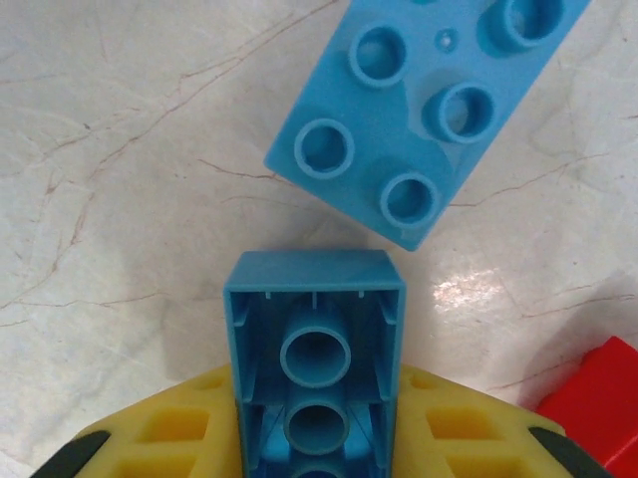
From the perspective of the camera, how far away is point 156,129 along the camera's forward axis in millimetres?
83

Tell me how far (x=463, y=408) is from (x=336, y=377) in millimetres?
23

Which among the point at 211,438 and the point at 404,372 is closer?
the point at 211,438

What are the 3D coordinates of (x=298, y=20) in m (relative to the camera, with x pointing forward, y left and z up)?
(0.077, 0.003, 0.043)

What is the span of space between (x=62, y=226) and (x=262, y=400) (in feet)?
0.20

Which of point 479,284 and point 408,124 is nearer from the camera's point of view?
point 408,124

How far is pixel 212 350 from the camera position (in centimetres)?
9.7

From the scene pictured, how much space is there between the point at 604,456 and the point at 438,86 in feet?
0.27

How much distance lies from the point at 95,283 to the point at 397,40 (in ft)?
0.27

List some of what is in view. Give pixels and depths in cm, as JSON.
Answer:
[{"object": "blue lego", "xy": [316, 299], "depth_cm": 7.7}]

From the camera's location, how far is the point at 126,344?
97mm

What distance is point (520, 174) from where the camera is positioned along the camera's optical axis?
0.278 ft

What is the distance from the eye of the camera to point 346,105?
6.2cm

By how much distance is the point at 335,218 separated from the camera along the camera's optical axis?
0.288 ft

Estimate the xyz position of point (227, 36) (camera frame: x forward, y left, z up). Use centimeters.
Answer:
(7.8, 1.7, 4.1)

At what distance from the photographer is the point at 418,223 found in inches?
2.54

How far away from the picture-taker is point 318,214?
0.287 feet

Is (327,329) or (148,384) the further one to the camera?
(148,384)
